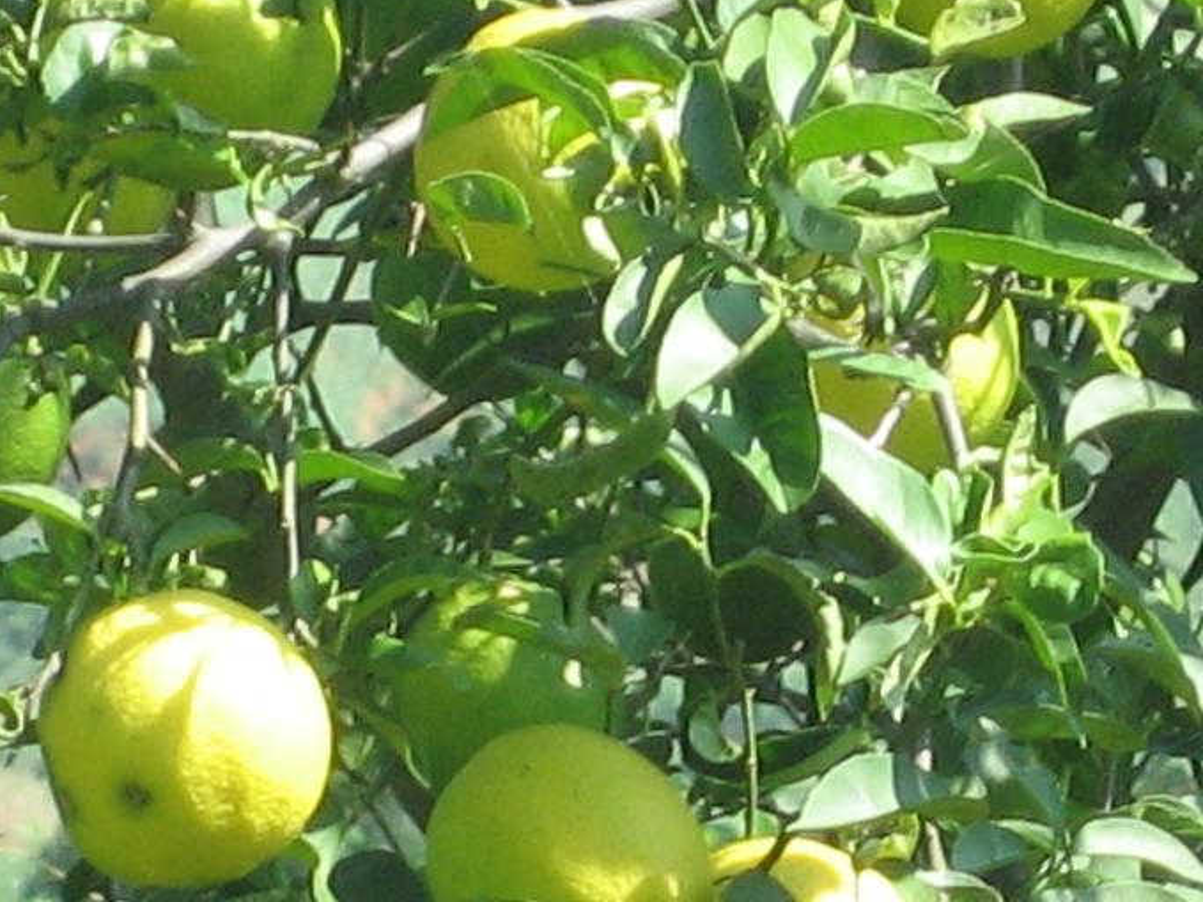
How broad is the unripe green fruit at column 493, row 676, in feet? 0.2
depth of the yellow citrus fruit at column 183, row 739
(Unit: feet) 3.9
Depth estimate for the thin twig at column 286, row 412, please. (Unit: feet) 4.2
From the image, estimate how long the thin twig at column 286, row 412 really is. (Unit: feet) 0.3
check: width of the yellow citrus fruit at column 183, row 739 < 0.2 feet? Return a boolean. false
What is the depth value of the unripe green fruit at column 493, row 676, in feet? 4.2
